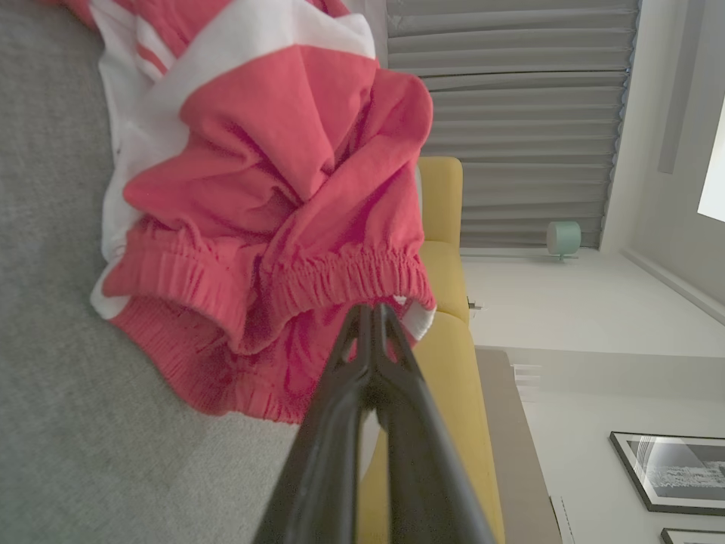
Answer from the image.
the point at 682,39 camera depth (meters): 2.9
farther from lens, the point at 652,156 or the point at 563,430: point at 652,156
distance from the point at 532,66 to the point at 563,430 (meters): 3.0
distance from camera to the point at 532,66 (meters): 3.2
